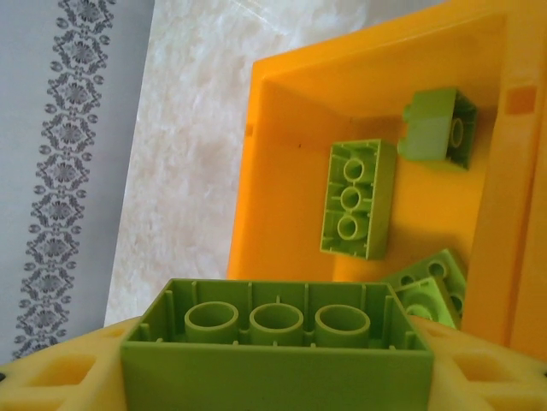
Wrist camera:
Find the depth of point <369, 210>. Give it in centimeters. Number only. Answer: 18.5
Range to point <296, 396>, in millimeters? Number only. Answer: 63
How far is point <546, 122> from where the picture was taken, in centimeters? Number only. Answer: 8.2
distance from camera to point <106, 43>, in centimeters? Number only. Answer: 50.7
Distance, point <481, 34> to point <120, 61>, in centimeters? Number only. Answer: 55.0
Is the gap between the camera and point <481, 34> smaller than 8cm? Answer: nope
